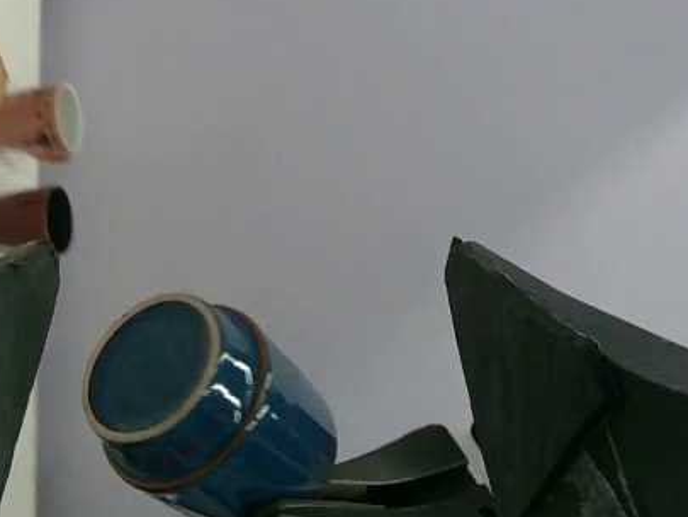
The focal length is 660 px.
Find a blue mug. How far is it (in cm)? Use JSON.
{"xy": [206, 417], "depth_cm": 18.9}
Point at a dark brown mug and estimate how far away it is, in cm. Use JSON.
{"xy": [17, 220], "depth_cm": 59.6}
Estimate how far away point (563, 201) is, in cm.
78.8
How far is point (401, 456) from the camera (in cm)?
27.8
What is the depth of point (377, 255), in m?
0.790
